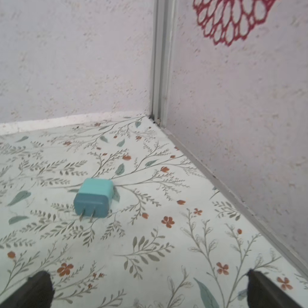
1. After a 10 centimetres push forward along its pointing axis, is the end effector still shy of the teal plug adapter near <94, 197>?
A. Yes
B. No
A
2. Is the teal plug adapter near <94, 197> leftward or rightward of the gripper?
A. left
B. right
A
